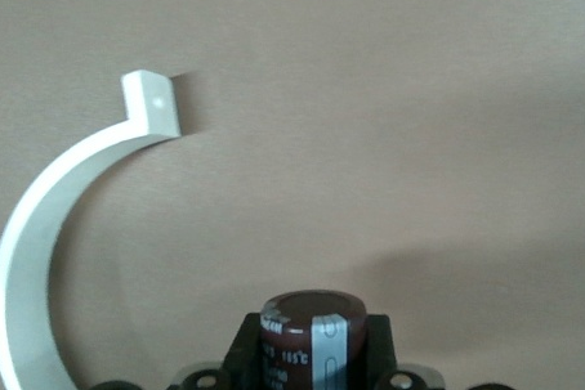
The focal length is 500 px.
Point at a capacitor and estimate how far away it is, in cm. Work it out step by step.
Location: (312, 336)
Edges: (263, 382), (365, 382)
Apparent size = 365 − 263 = 102 px
Physical size ≈ 2.7 cm
Depth = focal length × physical size / apparent size = 500 × 2.7 / 102 = 13.2 cm
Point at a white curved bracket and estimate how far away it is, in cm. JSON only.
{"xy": [38, 381], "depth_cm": 21.0}
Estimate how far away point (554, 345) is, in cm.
20.5
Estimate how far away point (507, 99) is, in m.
0.198
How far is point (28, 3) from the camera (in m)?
0.213
